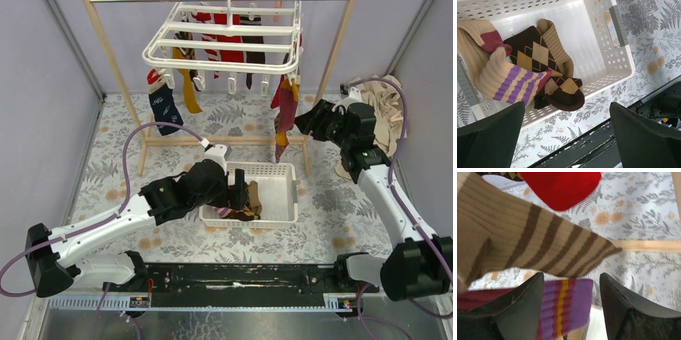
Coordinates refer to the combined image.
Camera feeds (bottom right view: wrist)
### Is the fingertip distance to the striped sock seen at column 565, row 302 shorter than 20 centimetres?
yes

